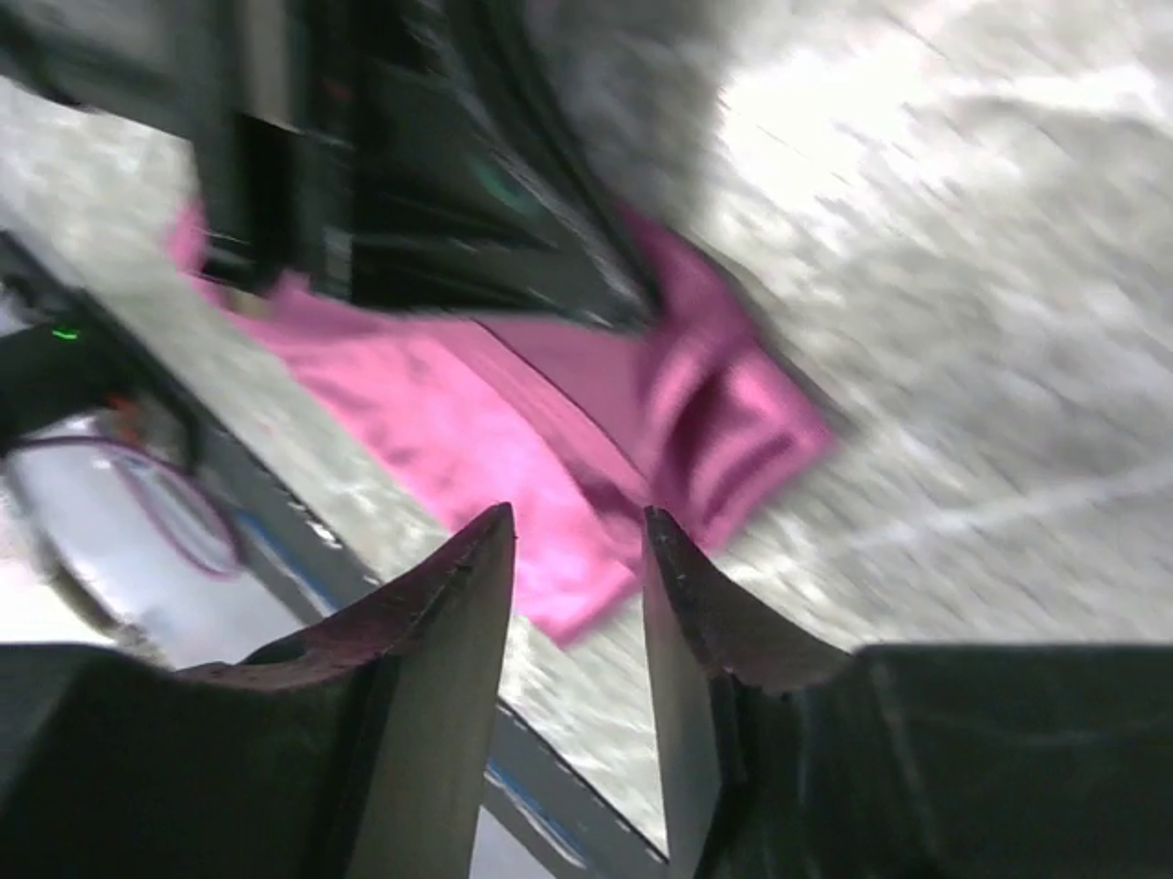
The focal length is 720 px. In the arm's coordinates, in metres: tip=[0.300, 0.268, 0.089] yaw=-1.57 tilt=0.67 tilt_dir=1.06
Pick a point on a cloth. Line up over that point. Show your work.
Cloth: pixel (569, 422)
Where the gripper would land: (722, 396)
Gap right in the picture ~ -0.055 m
Gap up in the picture ~ -0.028 m
Picture right, in the arm's axes = (cos(yaw), sin(yaw)) = (cos(-1.57), sin(-1.57)) = (0.001, -1.000)
Picture up, in the arm's axes = (-sin(yaw), cos(yaw)) = (1.000, 0.001)
Move = gap right * picture right + gap up * picture up = -0.055 * (0.001, -1.000) + (-0.028) * (1.000, 0.001) = (-0.028, 0.055) m
Target = tip + move = (0.300, 0.268) + (-0.028, 0.055) = (0.272, 0.323) m
Distance to move = sqrt((-0.028)**2 + 0.055**2) = 0.062 m
Lined up already (within 0.02 m)? 0.062 >= 0.02, so no
